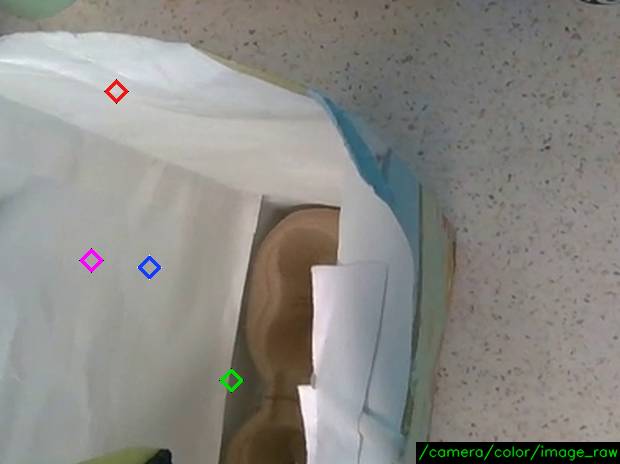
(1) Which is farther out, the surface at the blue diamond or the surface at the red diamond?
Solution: surface at the blue diamond
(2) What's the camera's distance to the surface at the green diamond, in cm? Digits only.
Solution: 36.3
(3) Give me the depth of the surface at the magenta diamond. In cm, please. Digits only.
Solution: 24.1
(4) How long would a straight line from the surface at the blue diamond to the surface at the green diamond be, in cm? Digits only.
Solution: 11.5
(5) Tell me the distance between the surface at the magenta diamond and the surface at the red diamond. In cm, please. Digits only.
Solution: 9.5
